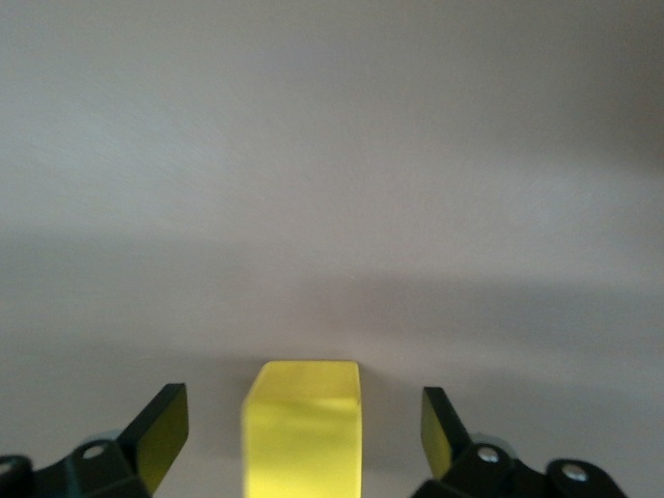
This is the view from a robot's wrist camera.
- What is the distance between the camera and the yellow block at <303, 427>?
(1) 16.3 cm
(2) 9.2 cm
- 1
- How far do you have to raise or lower the gripper, in its own frame, to point straight at the yellow block at <303, 427>?
- down: 1.2 cm
- My fingers vs the yellow block at <303, 427>: how far apart, left to right?
- left: 0.2 cm
